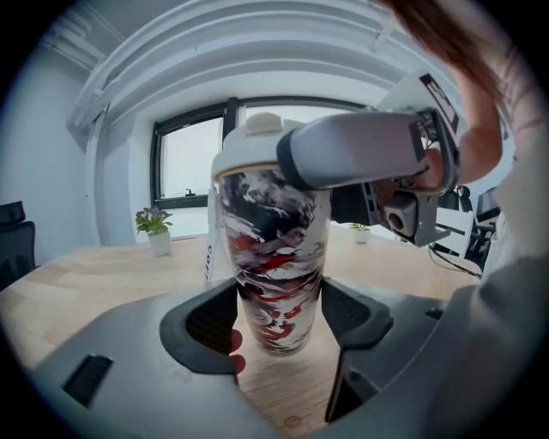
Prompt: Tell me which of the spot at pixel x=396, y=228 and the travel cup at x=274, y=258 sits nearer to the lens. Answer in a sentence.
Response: Of the spot at pixel x=396, y=228 and the travel cup at x=274, y=258, the camera is closer to the travel cup at x=274, y=258.

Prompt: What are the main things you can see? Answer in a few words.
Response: Patterned cup, potted plants, table, window, chair, person

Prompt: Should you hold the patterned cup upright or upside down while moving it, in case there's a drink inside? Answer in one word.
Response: Upright

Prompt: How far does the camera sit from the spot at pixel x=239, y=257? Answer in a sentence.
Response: The spot at pixel x=239, y=257 has a depth from the camera of 0.066 m.

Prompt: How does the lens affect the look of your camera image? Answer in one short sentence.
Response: The wide-angle lens bends straight lines and leaves the corners dark.

